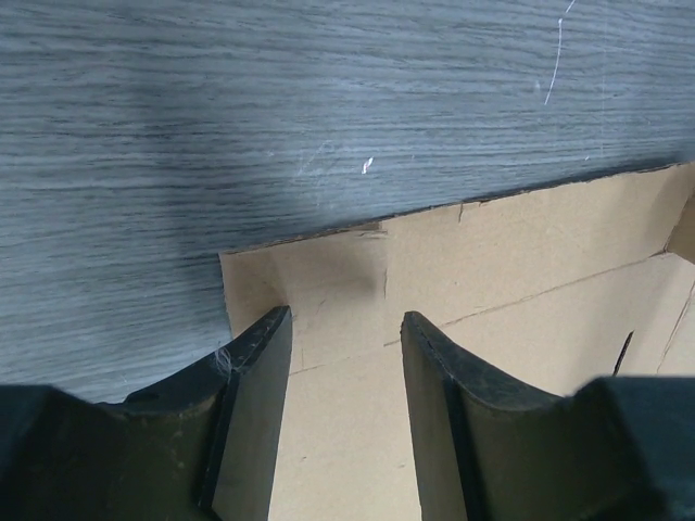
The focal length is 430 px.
The gripper must shift which way to line up with the box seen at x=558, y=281, left or right? Use a full sentence.
Answer:
In this image, the box sits on the gripper's right.
How far past the fingertips, in the pointing direction, is the box? Use a full sentence.
Answer:
The approach depth from the fingertips to the box is about 5.1 centimeters.
